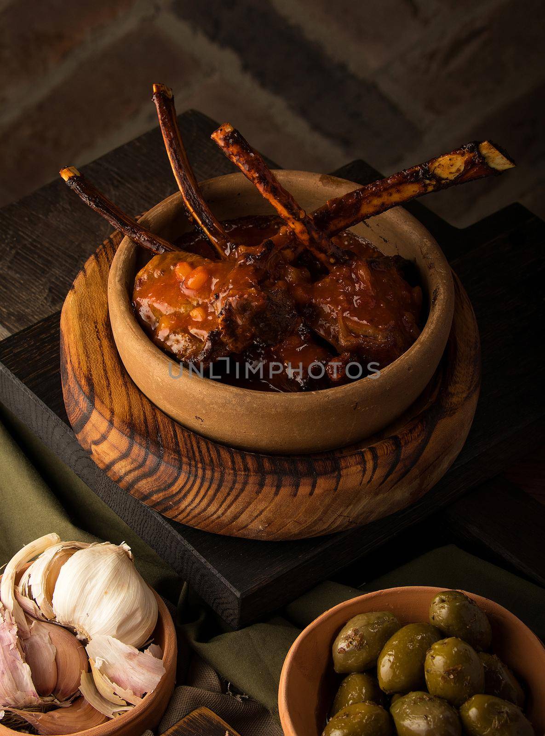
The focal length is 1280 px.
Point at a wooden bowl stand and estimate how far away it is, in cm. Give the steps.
Pixel: (245, 474)
Edge pixels: (66, 410), (449, 466)
Size in pixels = sqrt((449 - 66)^2 + (466 - 410)^2) = 387 px
Physical size ≈ 15.7 cm
Depth = focal length * physical size / size in pixels = 1280 * 15.7 / 387 = 51.9 cm
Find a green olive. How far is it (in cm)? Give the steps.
Pixel: (363, 641)
Edge pixels: (335, 670), (390, 613)
Size in pixels = sqrt((390 - 335)^2 + (670 - 613)^2) = 79 px
Physical size ≈ 3.0 cm
Depth = focal length * physical size / size in pixels = 1280 * 3.0 / 79 = 48.6 cm
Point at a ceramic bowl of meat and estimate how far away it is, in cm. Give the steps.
Pixel: (264, 406)
Edge pixels: (114, 338), (449, 330)
Size in pixels = sqrt((449 - 114)^2 + (338 - 330)^2) = 335 px
Physical size ≈ 13.3 cm
Depth = focal length * physical size / size in pixels = 1280 * 13.3 / 335 = 50.8 cm
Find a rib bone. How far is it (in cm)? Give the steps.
Pixel: (412, 185)
Edge pixels: (315, 221), (506, 154)
Size in pixels = sqrt((506 - 315)^2 + (221 - 154)^2) = 202 px
Physical size ≈ 8.1 cm
Depth = focal length * physical size / size in pixels = 1280 * 8.1 / 202 = 51.3 cm
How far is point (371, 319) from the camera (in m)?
0.508
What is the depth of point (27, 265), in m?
0.666
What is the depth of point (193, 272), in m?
0.515
